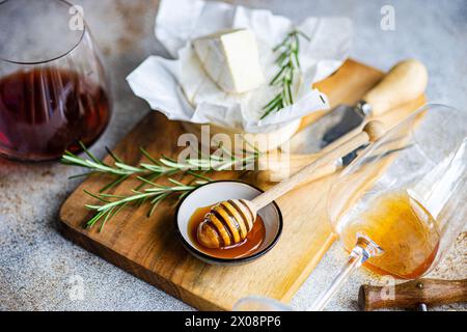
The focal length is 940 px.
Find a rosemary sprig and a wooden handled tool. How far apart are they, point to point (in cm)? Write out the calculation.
Rosemary sprig: at (149, 178), depth ≈ 69.1 cm
Wooden handled tool: at (245, 211), depth ≈ 62.4 cm
Gap across the image ≈ 7.2 cm
Depth gap = 69.1 − 62.4 = 6.7 cm
Total distance = √(gap across the image² + depth gap²) = √(7.2² + 6.7²) = 9.8 cm
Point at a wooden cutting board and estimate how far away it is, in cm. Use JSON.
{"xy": [163, 244], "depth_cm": 64.8}
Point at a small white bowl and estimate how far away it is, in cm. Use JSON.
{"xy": [219, 196], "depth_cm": 66.5}
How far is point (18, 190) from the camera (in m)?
0.697
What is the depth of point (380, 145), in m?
0.637
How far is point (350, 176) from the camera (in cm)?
63.5
